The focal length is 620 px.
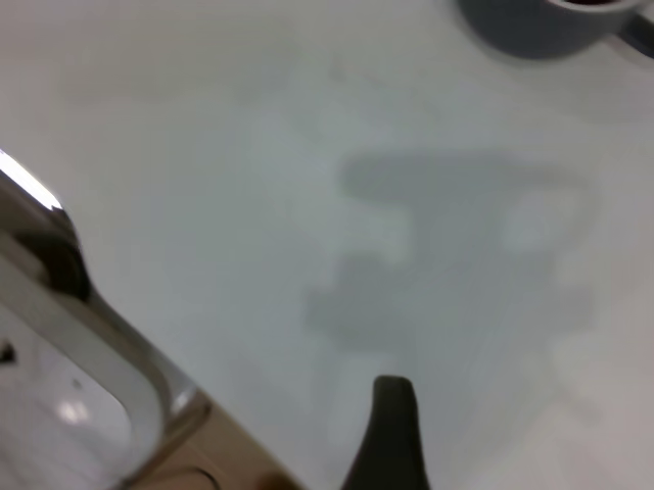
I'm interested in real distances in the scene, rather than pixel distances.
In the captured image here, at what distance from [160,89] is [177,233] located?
8.2 cm

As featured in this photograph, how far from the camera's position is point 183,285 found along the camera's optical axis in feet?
1.193

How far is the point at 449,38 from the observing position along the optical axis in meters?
0.356

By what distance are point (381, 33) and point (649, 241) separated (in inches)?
7.75

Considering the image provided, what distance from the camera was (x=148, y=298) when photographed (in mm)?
364

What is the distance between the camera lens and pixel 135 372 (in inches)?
14.21

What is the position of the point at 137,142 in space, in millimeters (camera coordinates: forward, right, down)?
(357, -105, -62)

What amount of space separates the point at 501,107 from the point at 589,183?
2.66 inches

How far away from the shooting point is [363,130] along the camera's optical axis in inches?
14.12

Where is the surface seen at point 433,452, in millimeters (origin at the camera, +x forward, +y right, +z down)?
(375, 67, 122)

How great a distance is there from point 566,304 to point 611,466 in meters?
0.103

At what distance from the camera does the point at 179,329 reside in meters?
0.366

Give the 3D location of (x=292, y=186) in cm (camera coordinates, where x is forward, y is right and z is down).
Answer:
(36.1, -1.7, -3.7)

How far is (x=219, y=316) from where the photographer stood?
0.366 meters

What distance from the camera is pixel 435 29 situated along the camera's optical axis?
0.356 m

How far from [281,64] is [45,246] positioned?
171 mm

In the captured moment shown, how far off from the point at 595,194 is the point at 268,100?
197mm

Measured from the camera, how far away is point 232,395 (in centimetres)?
36.9
